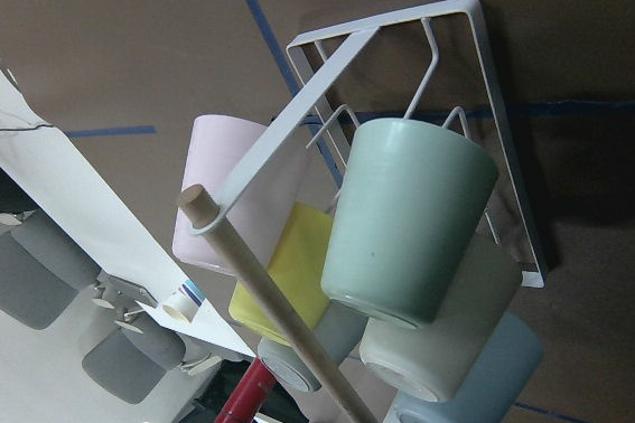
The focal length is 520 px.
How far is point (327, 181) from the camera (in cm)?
46.0
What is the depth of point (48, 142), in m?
0.957
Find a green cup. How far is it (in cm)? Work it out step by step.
Location: (418, 185)
Edges: (340, 195), (466, 245)
Span in pixels = √((466 − 340)² + (245 − 195)²) = 136 px
Real span ≈ 6.3 cm
Distance = focal length × real span ÷ span in pixels = 520 × 6.3 ÷ 136 = 24.1 cm
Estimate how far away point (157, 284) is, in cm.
128.9
